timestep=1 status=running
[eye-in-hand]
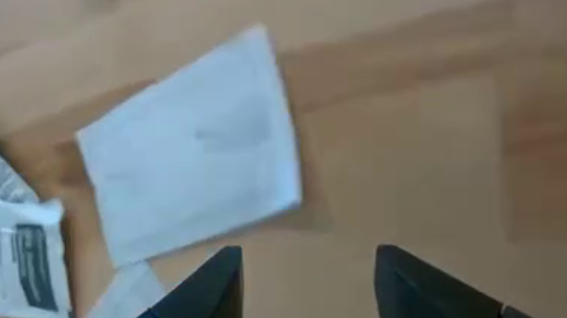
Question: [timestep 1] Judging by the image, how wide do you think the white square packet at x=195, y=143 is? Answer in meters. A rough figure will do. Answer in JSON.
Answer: {"value_m": 0.05}

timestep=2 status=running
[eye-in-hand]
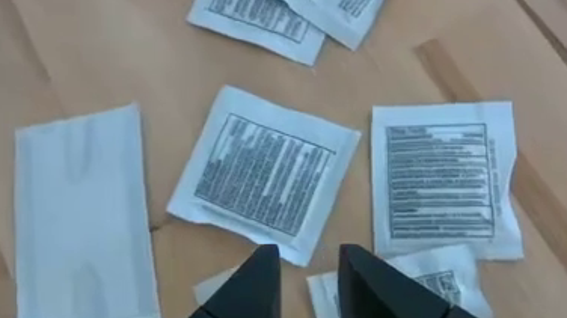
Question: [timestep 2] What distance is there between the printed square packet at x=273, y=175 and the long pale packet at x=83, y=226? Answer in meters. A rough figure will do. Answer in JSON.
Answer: {"value_m": 0.08}

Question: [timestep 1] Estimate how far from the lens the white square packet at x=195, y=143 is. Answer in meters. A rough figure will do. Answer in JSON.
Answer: {"value_m": 0.15}

